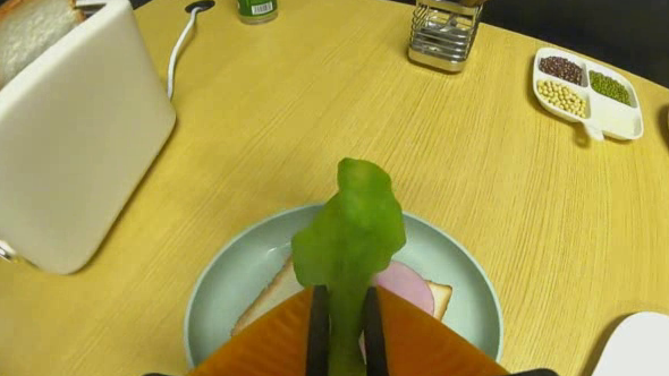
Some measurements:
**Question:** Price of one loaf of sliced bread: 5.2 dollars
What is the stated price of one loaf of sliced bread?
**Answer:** 5.2 dollars

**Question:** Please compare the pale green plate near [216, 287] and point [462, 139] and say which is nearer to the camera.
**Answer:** The pale green plate near [216, 287] is closest.

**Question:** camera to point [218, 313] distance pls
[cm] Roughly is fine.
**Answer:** Roughly 23 cm.

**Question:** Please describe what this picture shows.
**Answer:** A gripper with orange fingers holds a green leaf above a plate of bread and a round pink slice, with a white toaster, a metal grater and a divided white dish of beans nearby.

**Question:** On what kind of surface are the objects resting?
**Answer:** A light wood-grain tabletop

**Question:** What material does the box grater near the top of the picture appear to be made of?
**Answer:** It appears to be made of shiny metal.

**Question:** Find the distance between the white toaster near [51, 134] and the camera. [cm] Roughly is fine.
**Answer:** About 19 cm from the camera.

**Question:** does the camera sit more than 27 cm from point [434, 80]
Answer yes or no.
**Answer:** Yes.

